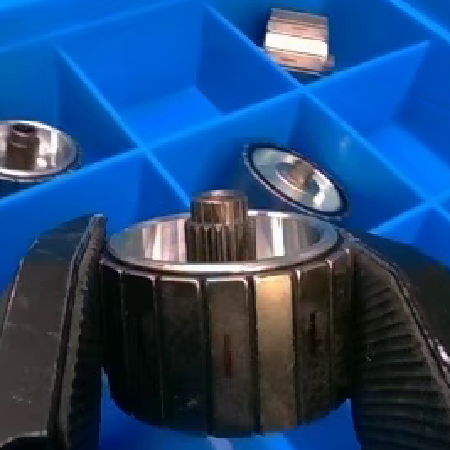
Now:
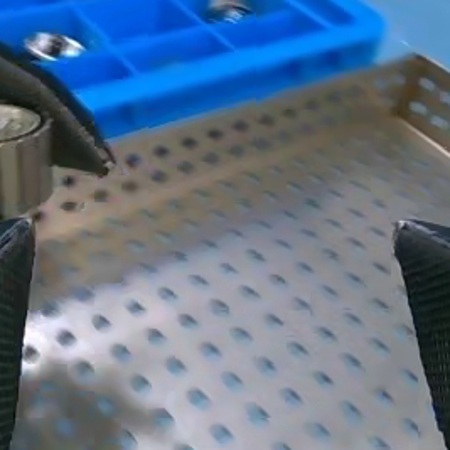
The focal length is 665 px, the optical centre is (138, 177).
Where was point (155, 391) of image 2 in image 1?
out of view
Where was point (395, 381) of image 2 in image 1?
out of view
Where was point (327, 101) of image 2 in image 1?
out of view
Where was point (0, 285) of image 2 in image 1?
on the gripper
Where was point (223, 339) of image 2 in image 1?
out of view
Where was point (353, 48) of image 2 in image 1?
out of view
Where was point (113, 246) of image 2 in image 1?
out of view
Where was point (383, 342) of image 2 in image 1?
out of view
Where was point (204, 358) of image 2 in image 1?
out of view
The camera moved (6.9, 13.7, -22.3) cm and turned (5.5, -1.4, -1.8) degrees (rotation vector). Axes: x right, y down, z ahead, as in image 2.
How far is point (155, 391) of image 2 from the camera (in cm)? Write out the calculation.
Same point in image 1: out of view, so can't triangulate
Depth ≈ 23.3 cm
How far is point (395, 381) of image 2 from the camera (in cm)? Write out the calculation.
Same point in image 1: out of view, so can't triangulate
Depth ≈ 24.3 cm
